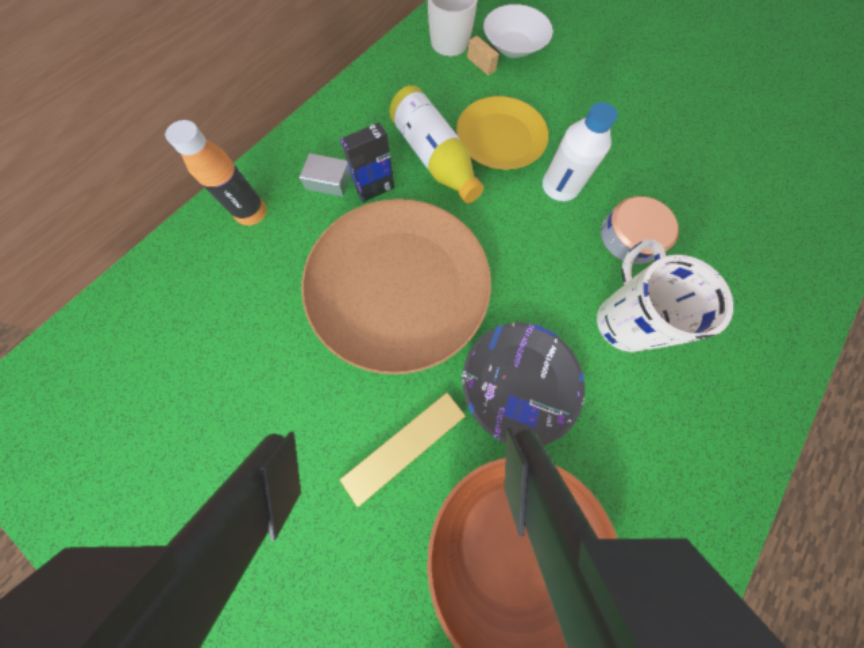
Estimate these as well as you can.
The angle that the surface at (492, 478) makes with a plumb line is 44 deg.
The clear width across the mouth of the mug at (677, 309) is 3 inches.
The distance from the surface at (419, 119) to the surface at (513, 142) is 6 inches.
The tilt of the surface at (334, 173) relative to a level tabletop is 1 deg.
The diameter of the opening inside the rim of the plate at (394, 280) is 9 inches.
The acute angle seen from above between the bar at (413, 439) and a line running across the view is 38 deg.
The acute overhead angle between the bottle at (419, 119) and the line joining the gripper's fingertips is 59 deg.
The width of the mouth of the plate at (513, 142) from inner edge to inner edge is 5 inches.
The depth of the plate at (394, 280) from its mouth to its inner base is 1 inch.
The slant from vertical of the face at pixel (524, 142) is 89 deg.
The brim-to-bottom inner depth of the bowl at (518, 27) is 1 inch.
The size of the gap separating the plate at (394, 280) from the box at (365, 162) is 1 inch.
